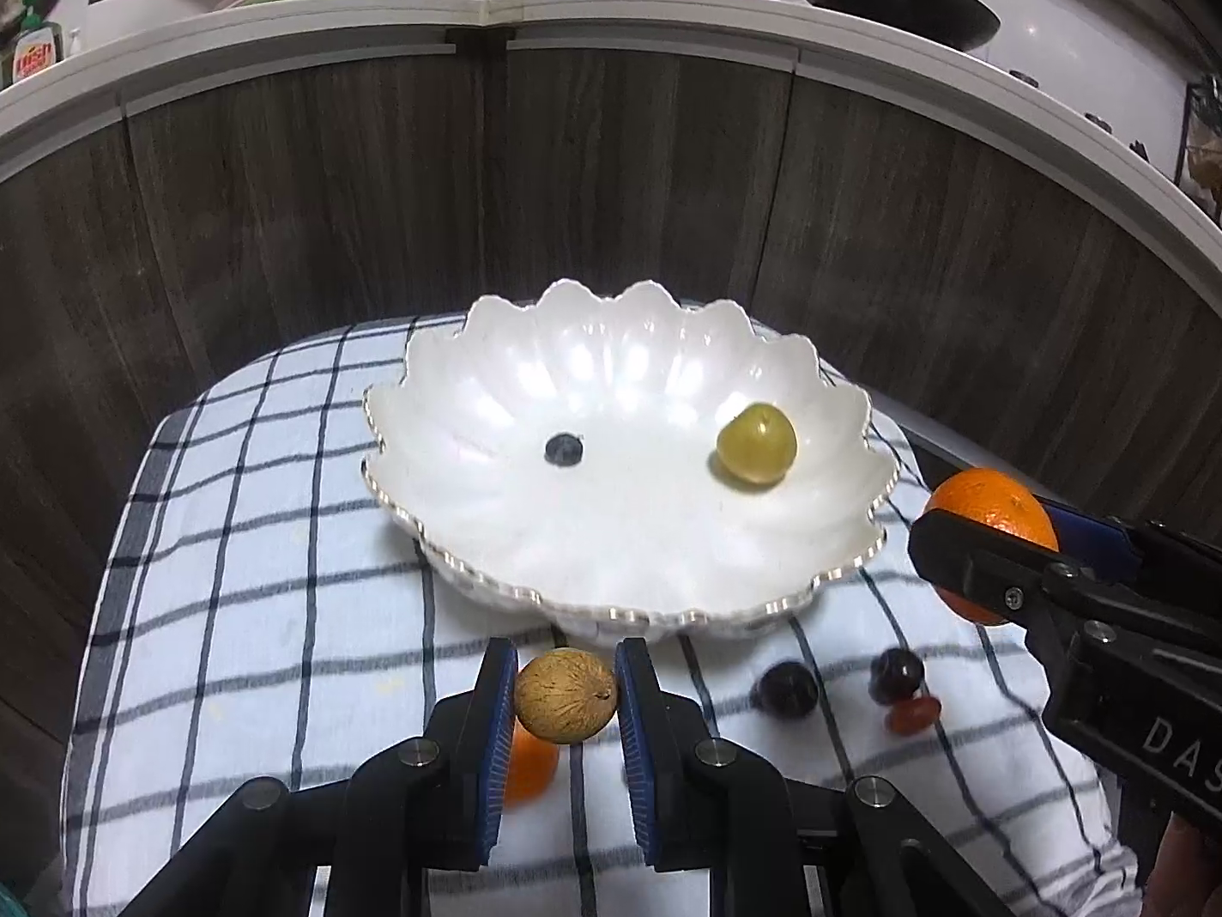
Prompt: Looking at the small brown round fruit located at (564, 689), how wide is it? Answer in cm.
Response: 2.2

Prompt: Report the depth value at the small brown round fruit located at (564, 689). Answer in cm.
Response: 10.5

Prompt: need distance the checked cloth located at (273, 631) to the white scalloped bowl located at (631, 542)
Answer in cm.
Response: 19.2

